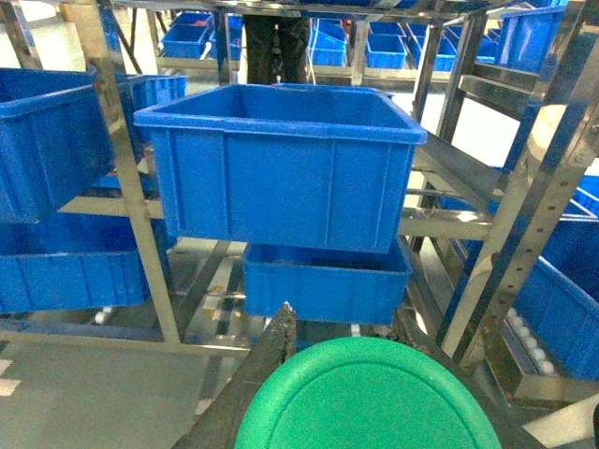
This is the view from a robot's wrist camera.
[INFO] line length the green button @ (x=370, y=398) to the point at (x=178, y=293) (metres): 1.013
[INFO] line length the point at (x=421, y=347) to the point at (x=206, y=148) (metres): 0.428
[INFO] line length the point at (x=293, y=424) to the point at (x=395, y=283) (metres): 0.902
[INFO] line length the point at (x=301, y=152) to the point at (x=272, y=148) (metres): 0.035
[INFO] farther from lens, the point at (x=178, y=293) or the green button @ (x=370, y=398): point at (x=178, y=293)
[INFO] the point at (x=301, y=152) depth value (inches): 17.8
